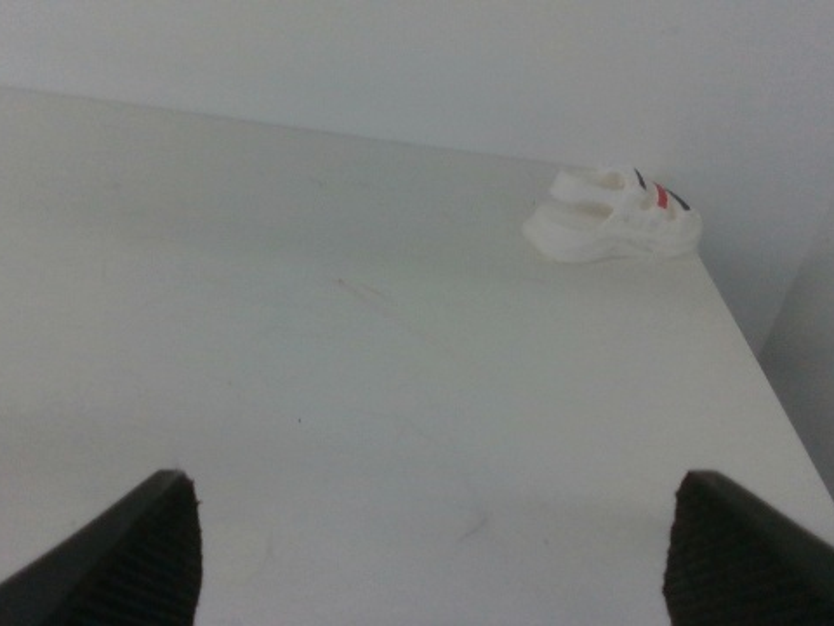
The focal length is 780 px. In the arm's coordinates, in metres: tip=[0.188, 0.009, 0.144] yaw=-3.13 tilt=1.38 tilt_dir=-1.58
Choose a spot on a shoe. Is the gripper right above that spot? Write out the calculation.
Shoe: pixel (610, 216)
Where the gripper would land: below the image
Error right in the image ≈ 0.135 m
Error up in the image ≈ 0.367 m
Image right, in the arm's axes = (cos(yaw), sin(yaw)) = (cos(-3.13), sin(-3.13)) = (-1.000, -0.012)
Image up, in the arm's axes = (-sin(yaw), cos(yaw)) = (0.012, -1.000)
Move = error right × image right + error up × image up = 0.135 × (-1.000, -0.012) + 0.367 × (0.012, -1.000) = (-0.131, -0.369) m
Target = tip + move = (0.188, 0.009) + (-0.131, -0.369) = (0.057, -0.360) m
Distance to move = √((-0.131)² + (-0.369)²) = 0.392 m
Lined up (within 0.02 m)? 0.392 ≥ 0.02, so no
